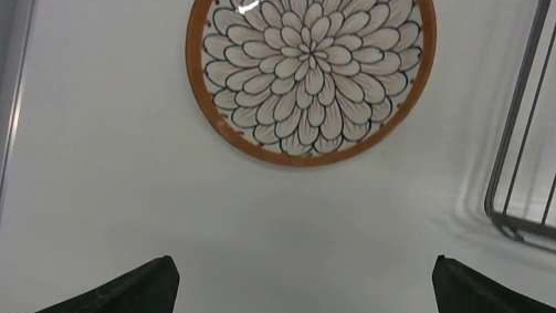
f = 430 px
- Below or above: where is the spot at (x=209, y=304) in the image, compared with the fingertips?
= Below.
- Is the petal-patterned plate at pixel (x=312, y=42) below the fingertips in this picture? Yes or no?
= No.
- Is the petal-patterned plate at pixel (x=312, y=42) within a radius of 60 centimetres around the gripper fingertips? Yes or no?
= Yes.
